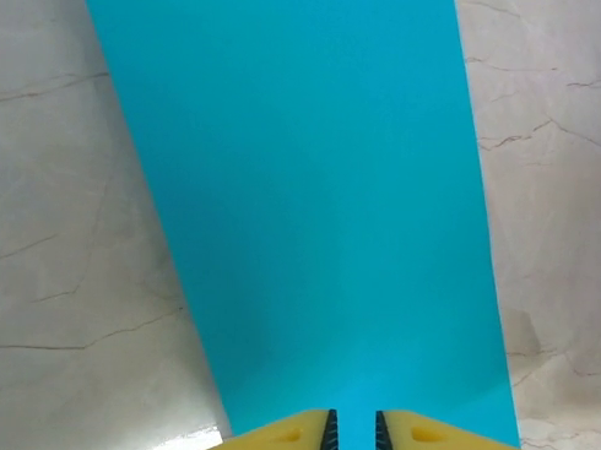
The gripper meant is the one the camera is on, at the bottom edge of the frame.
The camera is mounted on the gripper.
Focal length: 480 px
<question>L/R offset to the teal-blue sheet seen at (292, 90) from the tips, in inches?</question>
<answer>Left 0.6 inches</answer>
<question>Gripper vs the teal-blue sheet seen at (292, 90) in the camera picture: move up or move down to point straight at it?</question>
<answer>Up</answer>
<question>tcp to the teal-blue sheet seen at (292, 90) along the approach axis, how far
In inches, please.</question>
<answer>Approximately 2.2 inches</answer>
